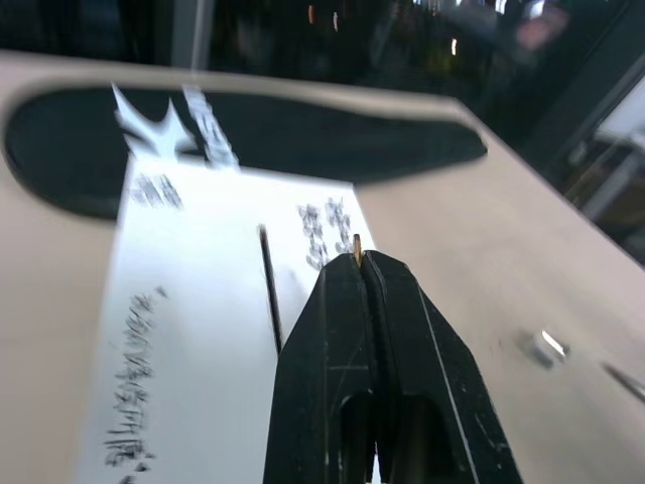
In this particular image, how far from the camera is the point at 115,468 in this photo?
0.09 metres

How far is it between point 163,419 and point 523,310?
42.3 centimetres

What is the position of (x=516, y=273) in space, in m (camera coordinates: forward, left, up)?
(0.480, -0.234, -0.036)

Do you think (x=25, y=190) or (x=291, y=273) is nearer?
(x=291, y=273)

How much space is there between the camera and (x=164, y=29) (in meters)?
0.81

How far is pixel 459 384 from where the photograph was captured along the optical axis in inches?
2.36

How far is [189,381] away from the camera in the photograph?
10.6 cm

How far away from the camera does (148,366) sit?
10.6 cm

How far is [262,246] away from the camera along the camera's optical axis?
14.6 cm

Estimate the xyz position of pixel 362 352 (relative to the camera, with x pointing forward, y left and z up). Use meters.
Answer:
(0.064, -0.006, -0.017)

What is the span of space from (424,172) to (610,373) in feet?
1.07

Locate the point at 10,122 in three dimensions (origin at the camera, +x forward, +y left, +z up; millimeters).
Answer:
(343, 273, 106)

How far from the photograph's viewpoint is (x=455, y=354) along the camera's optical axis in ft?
0.21

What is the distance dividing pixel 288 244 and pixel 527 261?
1.475 ft

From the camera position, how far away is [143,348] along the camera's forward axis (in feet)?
0.36

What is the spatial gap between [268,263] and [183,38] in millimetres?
818

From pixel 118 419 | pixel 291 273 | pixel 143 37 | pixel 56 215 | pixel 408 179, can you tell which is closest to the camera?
pixel 118 419

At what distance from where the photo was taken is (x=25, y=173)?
1.042 feet

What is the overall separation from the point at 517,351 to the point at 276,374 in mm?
388

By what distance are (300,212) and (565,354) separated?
371 mm

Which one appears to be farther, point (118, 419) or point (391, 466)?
point (118, 419)

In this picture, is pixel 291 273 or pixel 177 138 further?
pixel 177 138

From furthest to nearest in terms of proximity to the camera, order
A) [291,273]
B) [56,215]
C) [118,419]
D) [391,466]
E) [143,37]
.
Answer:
[143,37] > [56,215] > [291,273] > [118,419] > [391,466]
